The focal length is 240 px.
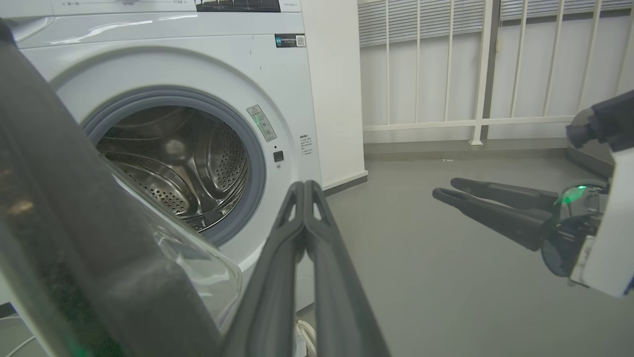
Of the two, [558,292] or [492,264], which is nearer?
[558,292]

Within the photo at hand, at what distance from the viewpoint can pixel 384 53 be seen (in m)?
1.802

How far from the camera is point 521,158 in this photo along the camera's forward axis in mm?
1628

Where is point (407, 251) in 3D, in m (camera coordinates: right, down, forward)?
(0.350, 0.294, 0.901)

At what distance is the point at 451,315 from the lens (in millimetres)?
643

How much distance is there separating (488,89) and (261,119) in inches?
75.43

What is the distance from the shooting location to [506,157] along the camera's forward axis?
1.657 meters

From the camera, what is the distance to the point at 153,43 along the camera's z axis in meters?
0.376

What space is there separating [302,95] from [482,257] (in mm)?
818

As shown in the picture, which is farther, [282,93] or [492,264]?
[492,264]

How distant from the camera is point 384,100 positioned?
1949 mm

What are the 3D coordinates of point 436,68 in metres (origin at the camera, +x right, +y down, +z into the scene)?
(0.901, -0.770, 1.752)

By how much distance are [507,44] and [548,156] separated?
0.825m

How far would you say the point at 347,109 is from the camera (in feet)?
4.278

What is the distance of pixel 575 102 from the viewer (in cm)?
160.3

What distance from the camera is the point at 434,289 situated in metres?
0.728

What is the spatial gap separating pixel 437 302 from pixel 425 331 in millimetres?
106

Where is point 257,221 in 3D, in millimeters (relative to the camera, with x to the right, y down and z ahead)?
(-131, 115, 565)

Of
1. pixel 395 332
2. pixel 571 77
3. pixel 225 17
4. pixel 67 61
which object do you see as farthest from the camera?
pixel 571 77

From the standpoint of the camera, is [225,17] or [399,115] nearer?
[225,17]

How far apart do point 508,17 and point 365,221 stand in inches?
65.55

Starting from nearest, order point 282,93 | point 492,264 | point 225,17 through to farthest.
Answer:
point 225,17 < point 282,93 < point 492,264

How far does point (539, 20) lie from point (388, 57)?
3.206ft
